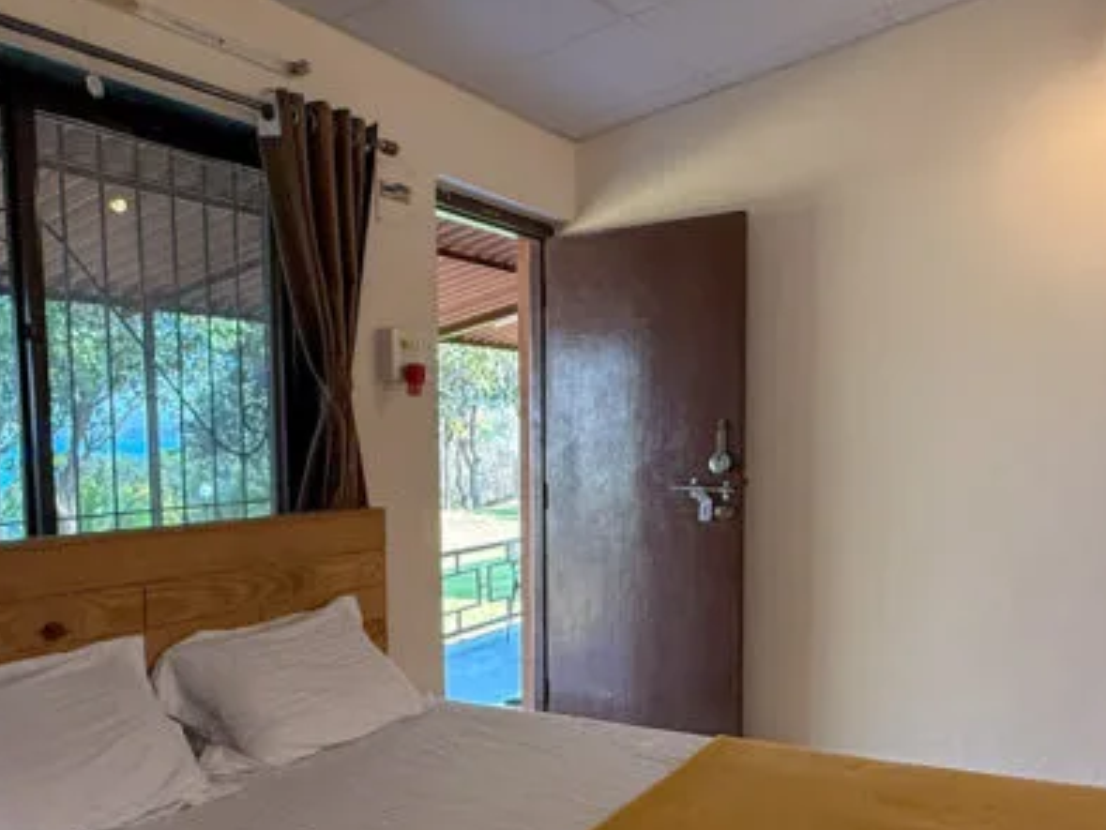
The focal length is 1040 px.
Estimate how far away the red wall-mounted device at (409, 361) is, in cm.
317.6
